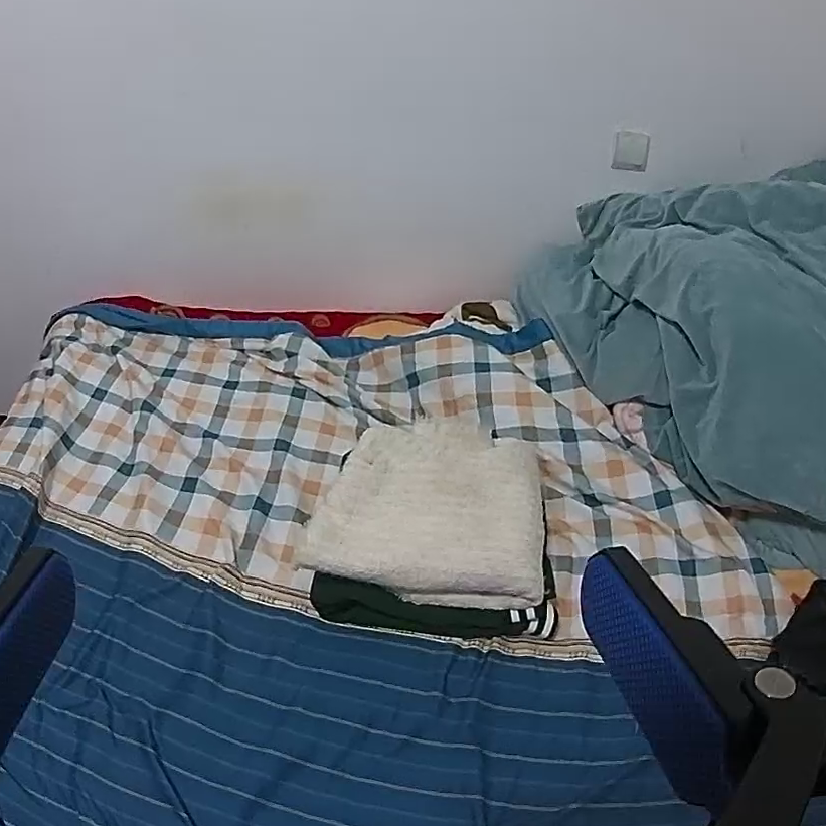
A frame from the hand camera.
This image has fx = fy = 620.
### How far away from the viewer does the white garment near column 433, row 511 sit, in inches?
31.1 in

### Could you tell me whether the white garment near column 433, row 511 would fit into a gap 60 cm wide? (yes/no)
Yes

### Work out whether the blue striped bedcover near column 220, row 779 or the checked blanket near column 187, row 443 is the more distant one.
The checked blanket

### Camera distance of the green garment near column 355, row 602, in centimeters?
75.0 cm

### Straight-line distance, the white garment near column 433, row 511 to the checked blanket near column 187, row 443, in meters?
0.459 m

